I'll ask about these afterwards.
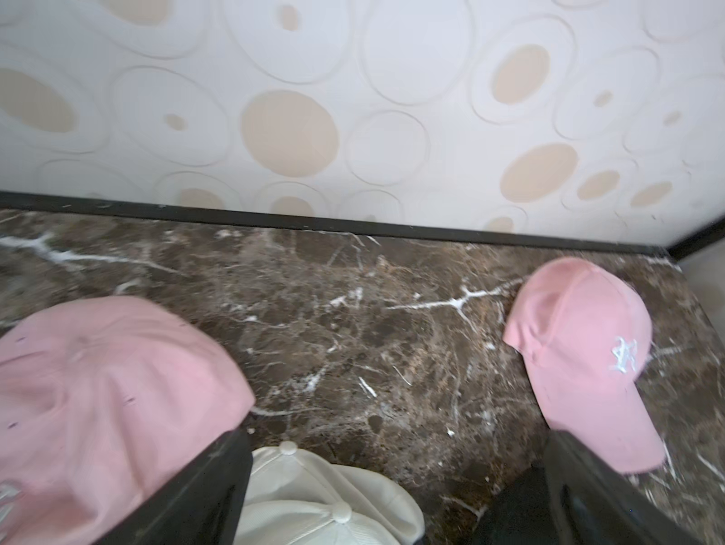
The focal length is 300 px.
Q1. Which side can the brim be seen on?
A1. right

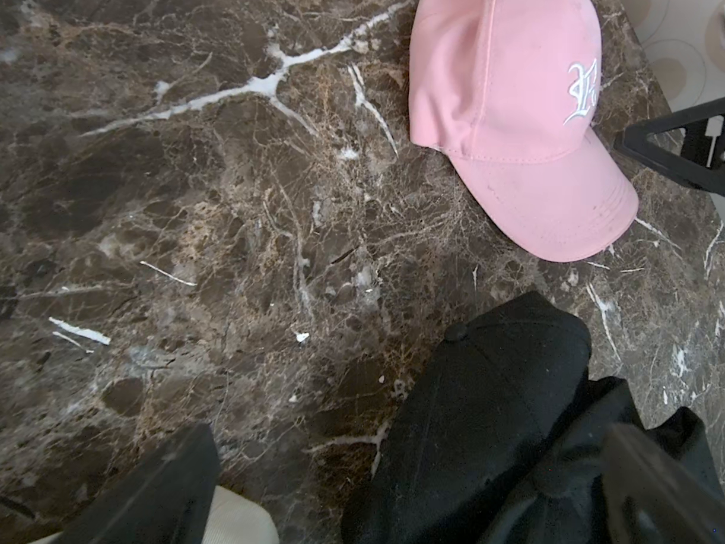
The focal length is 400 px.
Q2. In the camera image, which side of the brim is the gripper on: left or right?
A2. left

